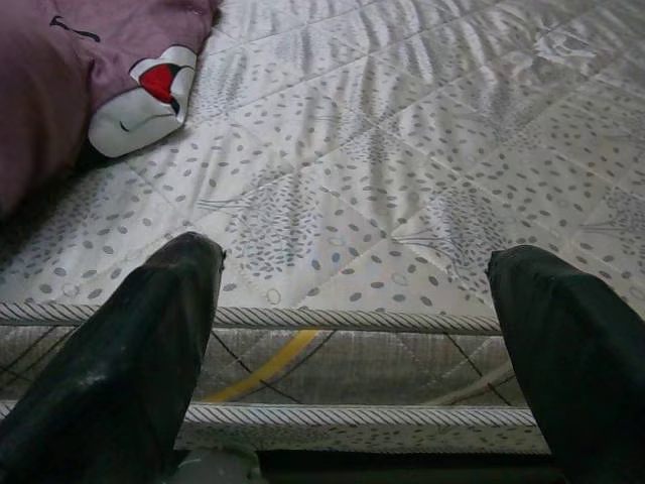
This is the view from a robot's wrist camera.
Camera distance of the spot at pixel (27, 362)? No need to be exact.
9 inches

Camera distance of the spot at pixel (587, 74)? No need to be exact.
20 inches

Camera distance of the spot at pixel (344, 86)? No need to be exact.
17 inches

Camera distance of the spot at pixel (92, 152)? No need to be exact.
13 inches

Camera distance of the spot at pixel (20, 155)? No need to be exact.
11 inches

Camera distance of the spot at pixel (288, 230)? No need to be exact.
12 inches

